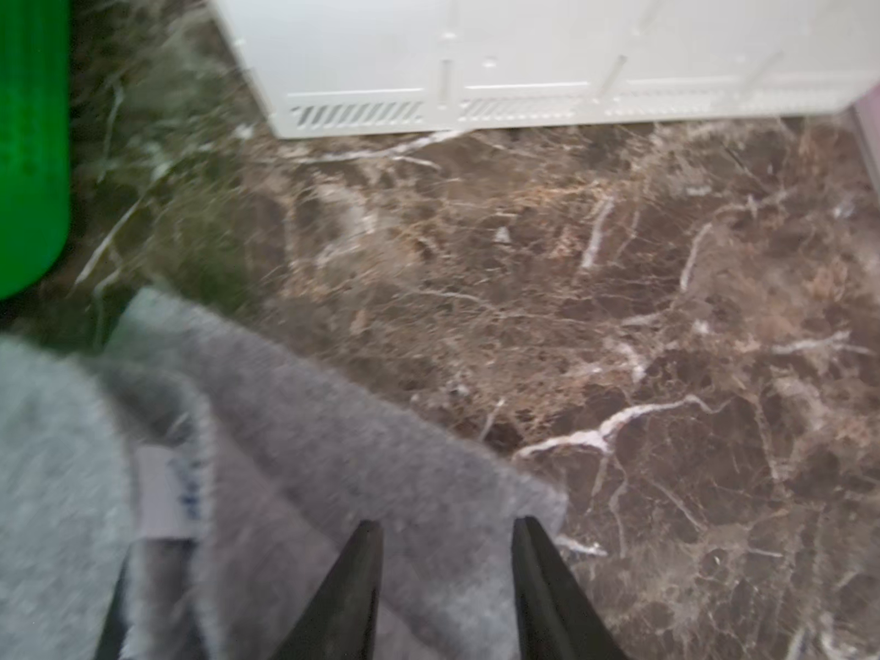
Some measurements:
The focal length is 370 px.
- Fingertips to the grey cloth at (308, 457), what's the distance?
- 7.1 cm
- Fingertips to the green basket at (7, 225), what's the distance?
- 18.8 cm
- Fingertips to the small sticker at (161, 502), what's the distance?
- 9.5 cm
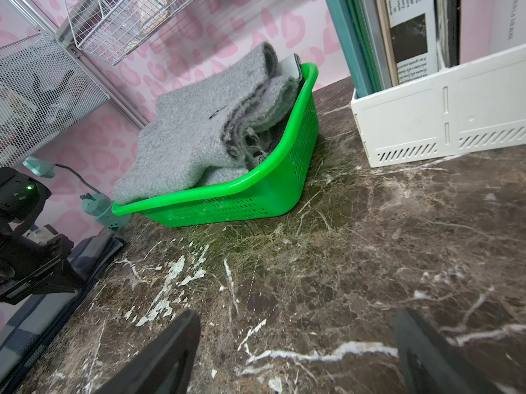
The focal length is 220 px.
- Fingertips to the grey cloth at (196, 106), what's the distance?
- 38.7 cm
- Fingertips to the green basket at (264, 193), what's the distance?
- 17.9 cm
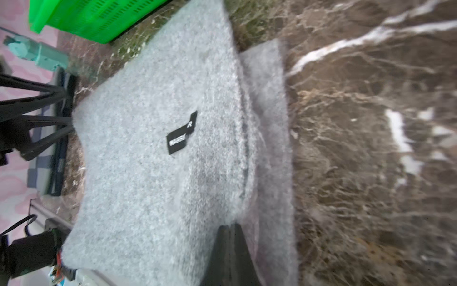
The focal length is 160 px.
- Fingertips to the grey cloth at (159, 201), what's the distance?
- 7.7 cm
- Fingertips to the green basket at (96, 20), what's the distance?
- 35.0 cm
